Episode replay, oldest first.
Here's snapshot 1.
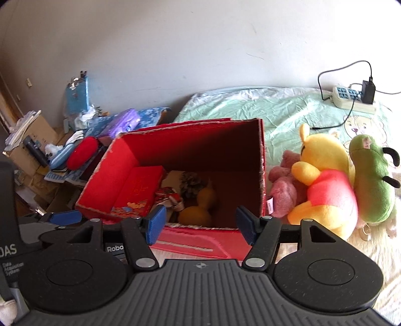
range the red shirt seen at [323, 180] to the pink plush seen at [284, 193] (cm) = 6.1
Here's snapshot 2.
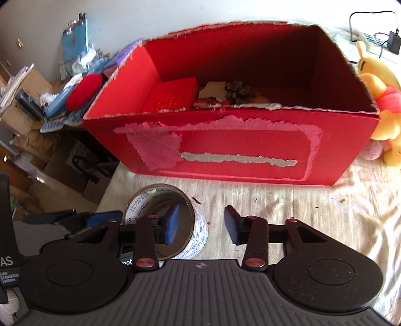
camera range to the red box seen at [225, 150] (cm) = 17.7
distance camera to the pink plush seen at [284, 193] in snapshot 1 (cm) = 23.0
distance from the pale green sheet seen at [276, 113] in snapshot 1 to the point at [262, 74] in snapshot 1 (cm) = 18.2
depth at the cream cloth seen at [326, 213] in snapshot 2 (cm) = 18.7
